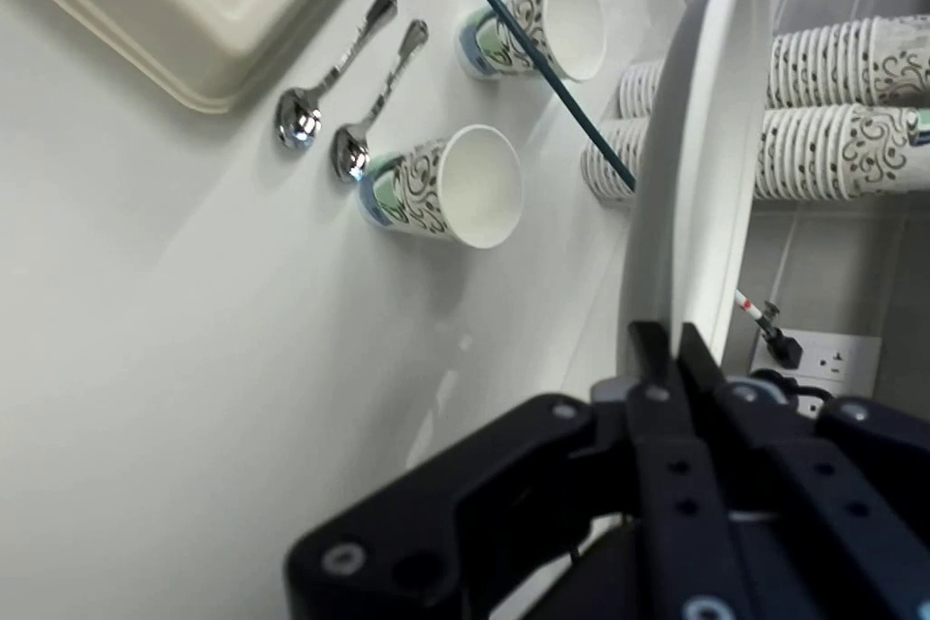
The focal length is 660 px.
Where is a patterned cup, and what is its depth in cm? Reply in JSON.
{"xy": [440, 193], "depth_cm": 44.2}
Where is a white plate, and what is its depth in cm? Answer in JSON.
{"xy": [672, 204], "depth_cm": 16.3}
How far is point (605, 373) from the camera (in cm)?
76.0
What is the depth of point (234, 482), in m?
0.46
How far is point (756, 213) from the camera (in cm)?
76.7
